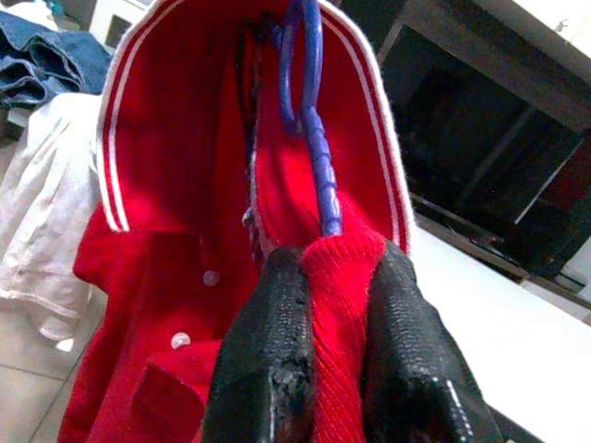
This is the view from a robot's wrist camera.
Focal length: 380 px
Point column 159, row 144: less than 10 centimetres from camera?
No
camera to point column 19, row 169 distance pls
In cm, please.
Roughly 43.3 centimetres
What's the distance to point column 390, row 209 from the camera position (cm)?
Roughly 12.1 centimetres
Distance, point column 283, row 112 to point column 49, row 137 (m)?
Roughly 0.399 metres
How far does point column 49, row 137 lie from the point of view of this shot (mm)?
Roughly 418 millimetres
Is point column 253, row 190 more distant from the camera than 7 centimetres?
Yes
